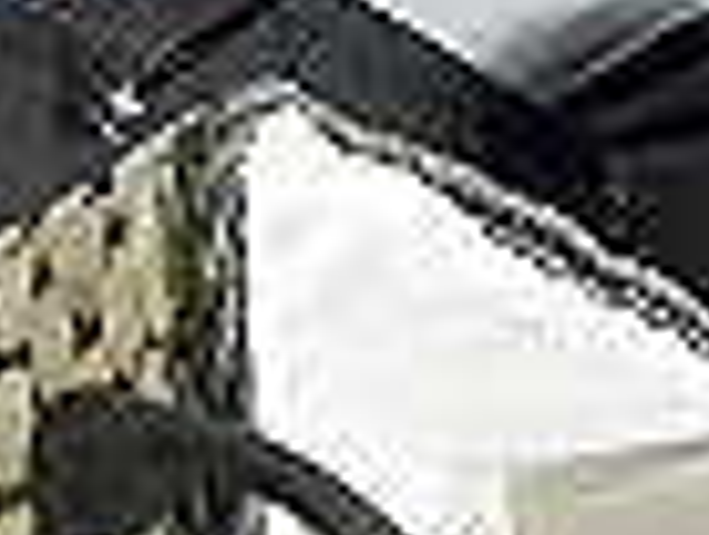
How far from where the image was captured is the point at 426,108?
206.4cm

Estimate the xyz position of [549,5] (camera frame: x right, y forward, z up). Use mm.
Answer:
(376, 1902, 506)

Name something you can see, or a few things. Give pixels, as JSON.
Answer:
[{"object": "basket", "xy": [190, 498]}]

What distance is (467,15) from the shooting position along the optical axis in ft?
6.245

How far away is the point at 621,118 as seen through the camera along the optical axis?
5.780ft

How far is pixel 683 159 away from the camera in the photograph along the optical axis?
1.630 meters

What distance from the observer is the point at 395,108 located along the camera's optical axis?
1960 millimetres

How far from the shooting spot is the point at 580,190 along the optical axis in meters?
2.438

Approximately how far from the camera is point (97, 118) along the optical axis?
4.044 feet

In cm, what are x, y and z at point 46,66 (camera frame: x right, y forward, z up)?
(-42.4, 126.9, 27.4)

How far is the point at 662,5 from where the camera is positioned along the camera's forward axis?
76.82 inches
